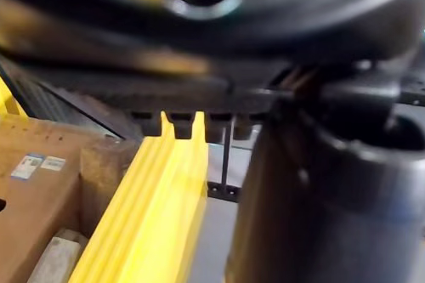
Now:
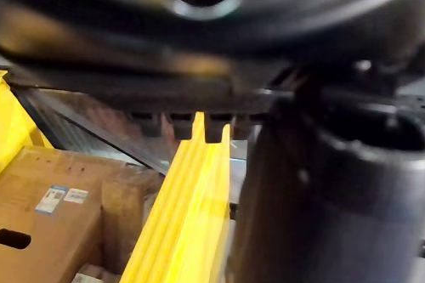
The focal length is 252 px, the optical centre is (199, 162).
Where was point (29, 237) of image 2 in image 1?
[4, 202]
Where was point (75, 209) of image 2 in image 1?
[52, 176]
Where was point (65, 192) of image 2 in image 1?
[41, 160]
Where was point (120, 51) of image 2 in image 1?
on the gripper
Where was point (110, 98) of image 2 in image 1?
on the gripper
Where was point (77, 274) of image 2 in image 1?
[54, 238]
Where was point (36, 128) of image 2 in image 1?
[11, 96]
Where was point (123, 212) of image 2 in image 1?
[102, 180]
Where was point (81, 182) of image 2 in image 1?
[58, 150]
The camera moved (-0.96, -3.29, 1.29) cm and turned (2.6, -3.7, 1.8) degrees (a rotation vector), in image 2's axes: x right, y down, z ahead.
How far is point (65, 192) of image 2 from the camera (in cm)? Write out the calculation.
Match in image 1: (41, 160)
Lens distortion: small
Without the rotation = (41, 160) rotated by (-2.6, 3.7, -1.8) degrees = (63, 176)
Disparity in y = 176 - 192 = -16 px
Pixels from centre = 176 - 162 = 14 px
Depth = (focal length * move down - pixels from centre * move ahead) / disparity = (252 * (-3.29) - 14 * 1.29) / (-16) = (-829.08 - 18.06) / (-16) = -847.14 / (-16) = 52.9 cm
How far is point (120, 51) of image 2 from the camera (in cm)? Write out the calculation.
Match in image 1: it moves with the camera, so can't triangulate
Depth by eye: about 4.8 cm
